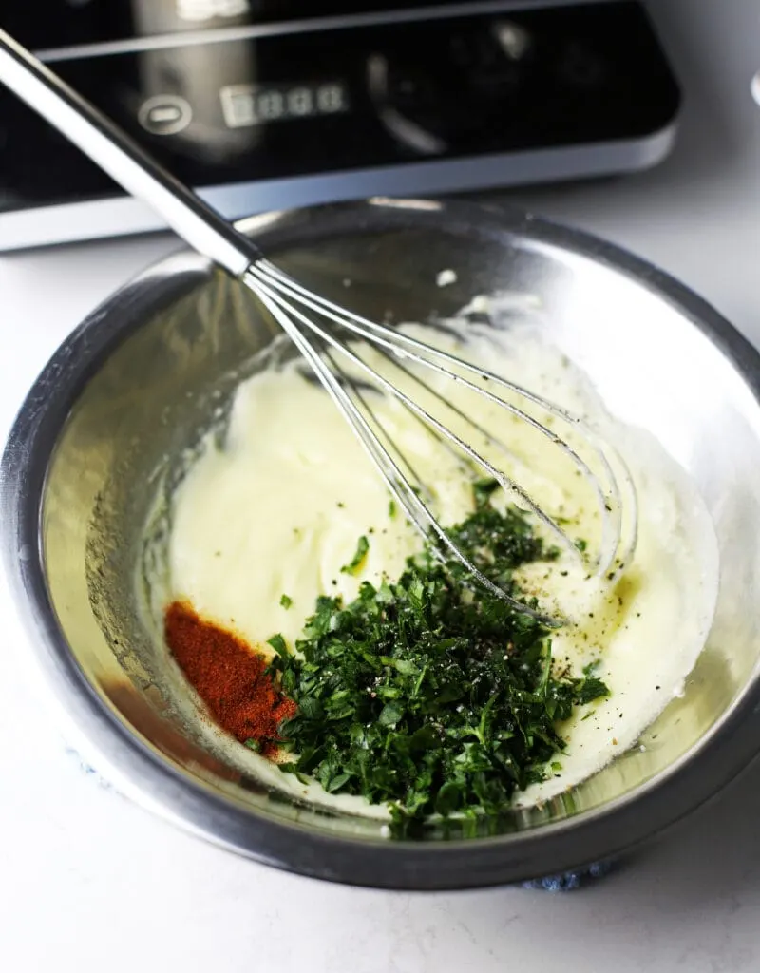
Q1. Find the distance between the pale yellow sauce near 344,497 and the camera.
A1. 51.1 cm.

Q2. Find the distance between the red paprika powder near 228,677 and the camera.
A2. 46.1 cm.

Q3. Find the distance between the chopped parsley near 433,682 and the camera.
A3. 44.6 cm.

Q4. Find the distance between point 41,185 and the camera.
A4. 53.5 cm.

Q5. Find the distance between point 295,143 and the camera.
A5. 54.7 cm.

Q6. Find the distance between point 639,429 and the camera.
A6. 51.4 cm.

